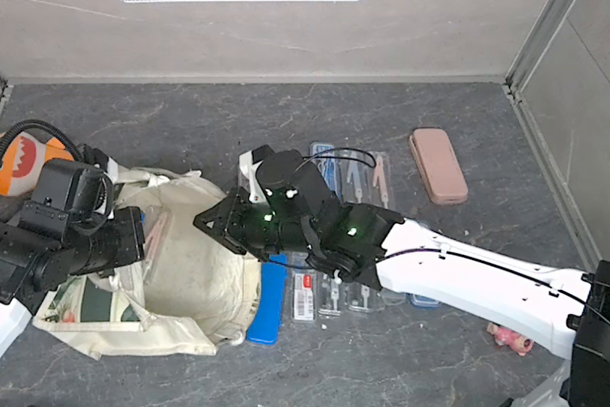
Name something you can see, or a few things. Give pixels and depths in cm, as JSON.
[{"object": "pink glasses case", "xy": [445, 180], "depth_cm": 104.4}]
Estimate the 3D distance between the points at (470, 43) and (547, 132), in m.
0.255
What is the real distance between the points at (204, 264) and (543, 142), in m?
0.803
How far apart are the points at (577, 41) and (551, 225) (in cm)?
36.8
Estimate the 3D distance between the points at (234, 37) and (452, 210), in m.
0.560
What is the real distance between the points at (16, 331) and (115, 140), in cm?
67.4
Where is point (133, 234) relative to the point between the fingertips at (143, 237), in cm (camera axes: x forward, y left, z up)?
-10.7, -0.6, 2.5
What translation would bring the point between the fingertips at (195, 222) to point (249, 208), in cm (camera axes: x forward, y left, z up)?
-7.6, -7.4, 3.0
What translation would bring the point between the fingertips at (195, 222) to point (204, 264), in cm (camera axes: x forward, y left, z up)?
12.4, -0.7, -9.1
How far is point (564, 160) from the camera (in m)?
1.114
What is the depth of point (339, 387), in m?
0.826
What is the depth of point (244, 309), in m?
0.824
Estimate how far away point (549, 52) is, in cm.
117.8
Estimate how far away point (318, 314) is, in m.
0.885
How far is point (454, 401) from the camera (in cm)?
81.6
